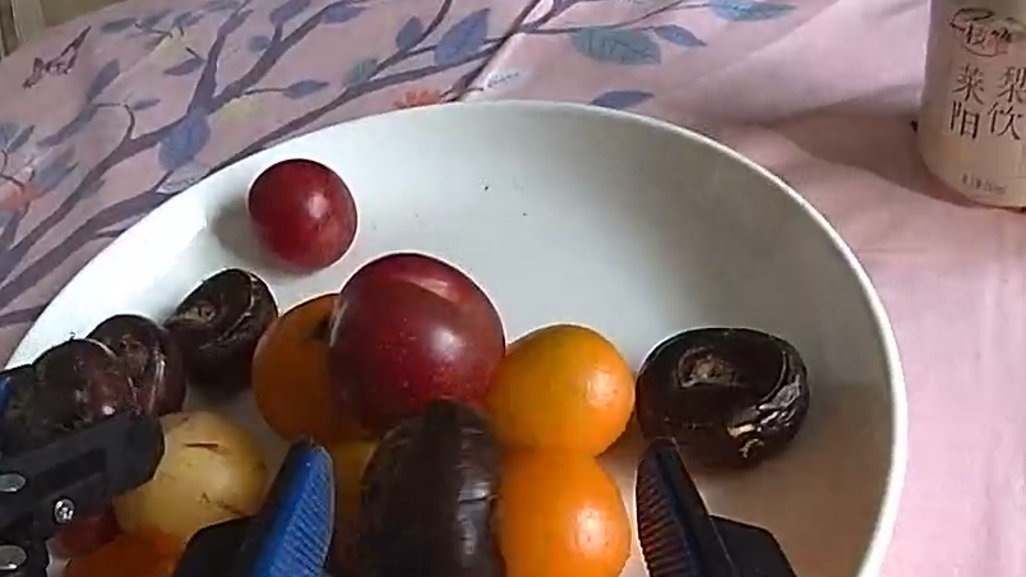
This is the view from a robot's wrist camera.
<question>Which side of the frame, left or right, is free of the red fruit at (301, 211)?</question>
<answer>right</answer>
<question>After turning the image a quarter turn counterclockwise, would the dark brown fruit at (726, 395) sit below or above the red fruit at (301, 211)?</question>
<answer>above</answer>
